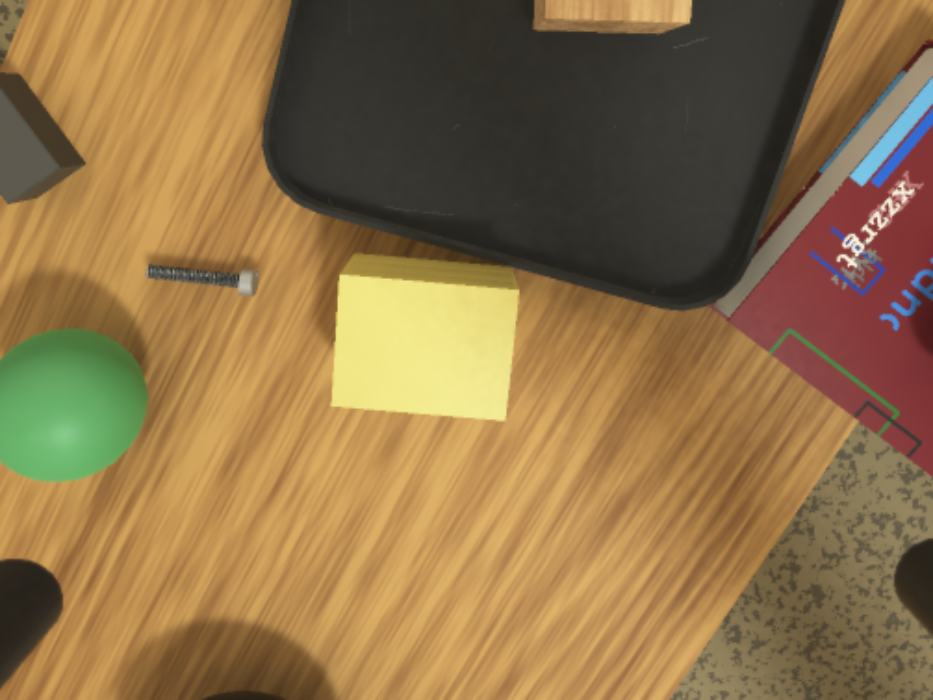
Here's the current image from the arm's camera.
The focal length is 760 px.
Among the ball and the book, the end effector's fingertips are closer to the ball.
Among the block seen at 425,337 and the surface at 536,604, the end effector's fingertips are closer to the block seen at 425,337.
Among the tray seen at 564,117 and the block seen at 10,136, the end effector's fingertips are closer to the tray.
